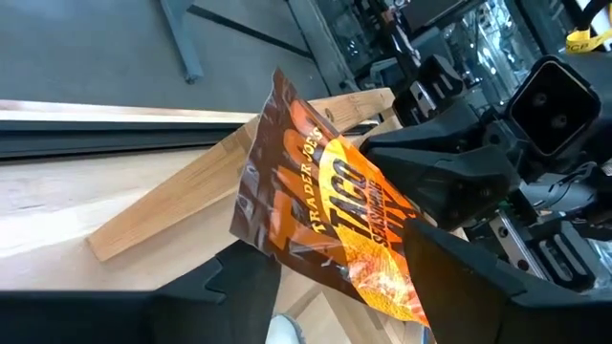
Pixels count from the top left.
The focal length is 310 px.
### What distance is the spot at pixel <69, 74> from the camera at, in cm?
102.9 centimeters

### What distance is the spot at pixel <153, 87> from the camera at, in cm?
130.2 centimeters

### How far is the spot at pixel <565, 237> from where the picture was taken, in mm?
162 millimeters

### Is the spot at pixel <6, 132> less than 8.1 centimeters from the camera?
No

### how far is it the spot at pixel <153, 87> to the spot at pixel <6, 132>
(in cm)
127.2 centimeters

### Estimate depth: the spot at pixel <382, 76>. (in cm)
308.6 centimeters

